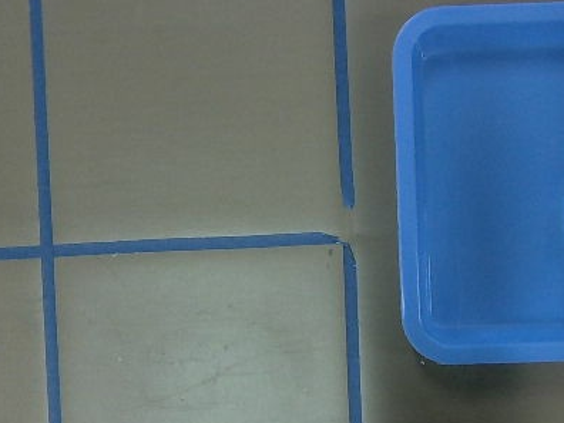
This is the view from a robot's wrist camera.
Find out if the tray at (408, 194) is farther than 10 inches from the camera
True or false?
True.
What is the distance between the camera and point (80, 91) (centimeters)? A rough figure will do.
Around 55 centimeters.
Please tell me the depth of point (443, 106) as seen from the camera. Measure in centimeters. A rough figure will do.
Depth: 51 centimeters.
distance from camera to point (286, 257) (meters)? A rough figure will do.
Around 0.53 meters.
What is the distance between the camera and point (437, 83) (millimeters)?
514 millimeters, roughly.
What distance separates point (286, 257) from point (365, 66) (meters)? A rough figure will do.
Roughly 0.16 meters in a straight line.
